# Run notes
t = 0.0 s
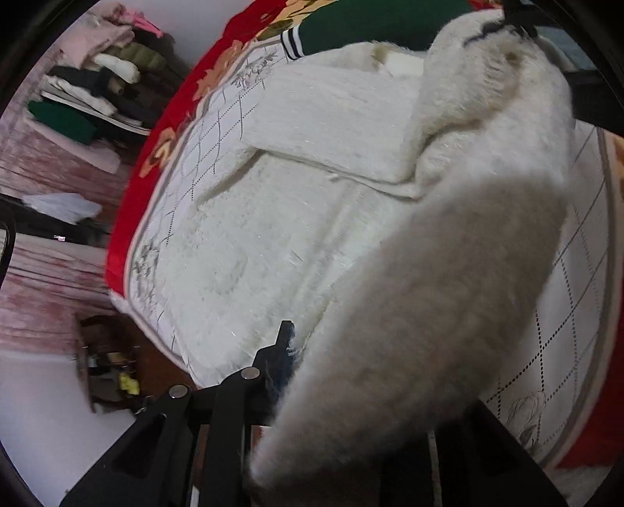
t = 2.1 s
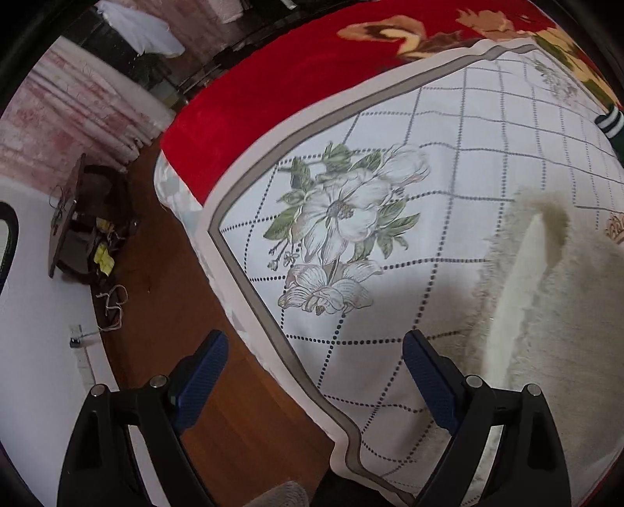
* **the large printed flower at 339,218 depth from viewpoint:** 19 cm
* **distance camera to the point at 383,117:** 20 cm
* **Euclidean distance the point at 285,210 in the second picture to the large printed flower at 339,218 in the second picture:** 5 cm
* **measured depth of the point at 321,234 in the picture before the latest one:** 25 cm
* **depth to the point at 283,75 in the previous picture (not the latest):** 31 cm
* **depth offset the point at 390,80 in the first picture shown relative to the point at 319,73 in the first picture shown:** -4 cm
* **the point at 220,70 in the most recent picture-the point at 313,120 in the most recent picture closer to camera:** the point at 313,120 in the most recent picture
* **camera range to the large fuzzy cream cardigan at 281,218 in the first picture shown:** 28 cm
